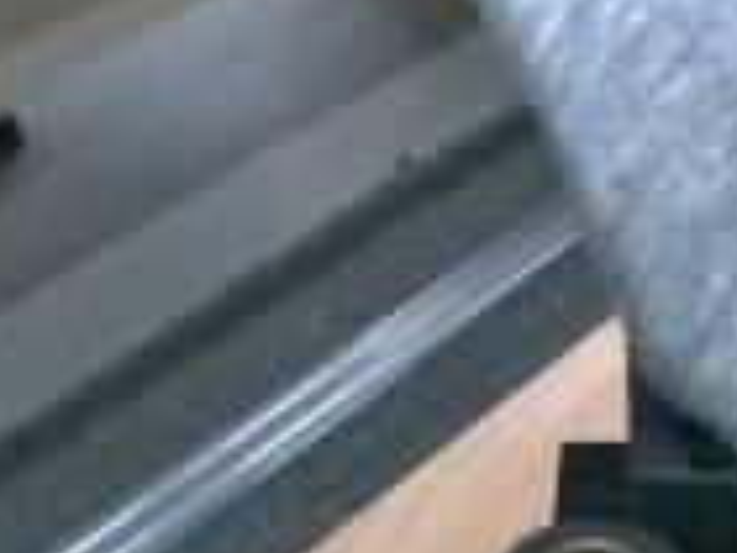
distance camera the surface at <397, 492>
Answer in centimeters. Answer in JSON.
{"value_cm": 51.3}
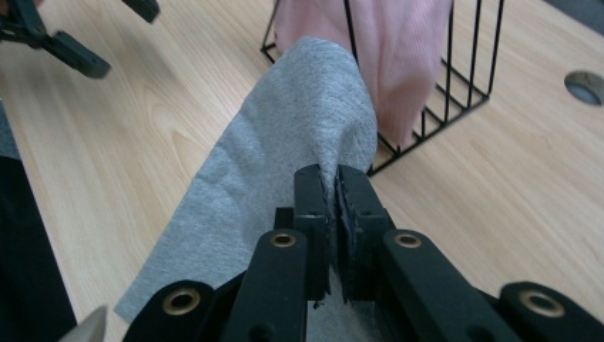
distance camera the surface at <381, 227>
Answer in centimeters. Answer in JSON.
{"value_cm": 7.5}
